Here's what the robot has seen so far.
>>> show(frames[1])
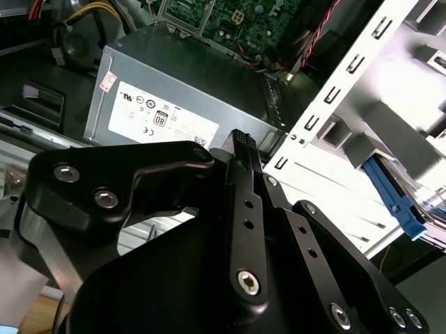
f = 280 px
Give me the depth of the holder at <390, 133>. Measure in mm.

304 millimeters

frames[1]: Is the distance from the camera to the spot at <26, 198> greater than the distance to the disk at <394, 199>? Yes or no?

no

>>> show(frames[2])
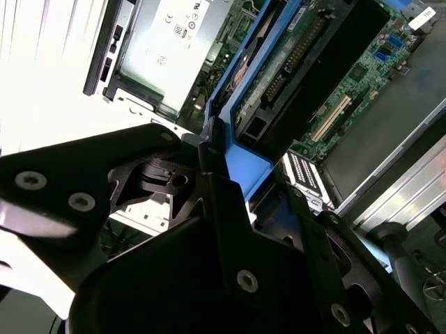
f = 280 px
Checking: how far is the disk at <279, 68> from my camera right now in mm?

128 millimeters

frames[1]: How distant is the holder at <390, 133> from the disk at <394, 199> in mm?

74 millimeters

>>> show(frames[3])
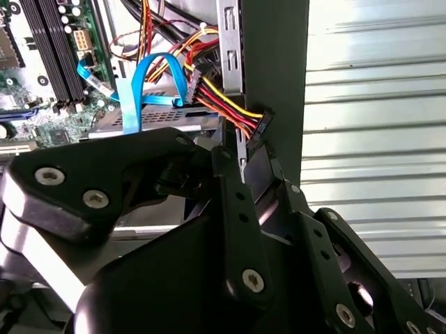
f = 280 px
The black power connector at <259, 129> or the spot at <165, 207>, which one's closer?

the black power connector at <259, 129>

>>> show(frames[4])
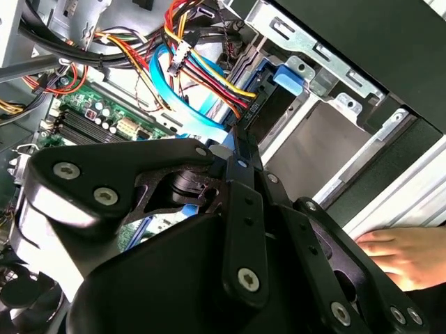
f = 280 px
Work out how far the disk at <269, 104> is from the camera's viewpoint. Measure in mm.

162 millimeters

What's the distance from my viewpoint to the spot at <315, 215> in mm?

116 millimeters

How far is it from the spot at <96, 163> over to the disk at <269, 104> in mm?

110 millimeters

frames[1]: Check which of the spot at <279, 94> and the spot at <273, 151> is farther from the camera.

the spot at <279, 94>

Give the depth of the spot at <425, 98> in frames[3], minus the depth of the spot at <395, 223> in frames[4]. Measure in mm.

-55 millimeters

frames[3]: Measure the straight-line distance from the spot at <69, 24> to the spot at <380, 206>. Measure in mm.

473 millimeters

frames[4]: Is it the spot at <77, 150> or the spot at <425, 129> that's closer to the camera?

the spot at <77, 150>

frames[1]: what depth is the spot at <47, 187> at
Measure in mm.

67 millimeters

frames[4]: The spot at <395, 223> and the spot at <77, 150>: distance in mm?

433 millimeters

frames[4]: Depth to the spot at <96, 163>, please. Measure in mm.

79 millimeters

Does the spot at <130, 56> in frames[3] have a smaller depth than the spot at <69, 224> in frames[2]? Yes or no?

no

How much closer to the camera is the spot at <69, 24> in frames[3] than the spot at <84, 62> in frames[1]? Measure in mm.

45 millimeters

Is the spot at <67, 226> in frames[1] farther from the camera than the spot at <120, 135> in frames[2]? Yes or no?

no

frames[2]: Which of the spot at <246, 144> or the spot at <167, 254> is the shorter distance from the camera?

the spot at <167, 254>

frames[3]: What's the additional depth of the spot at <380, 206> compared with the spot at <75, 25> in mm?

126 millimeters

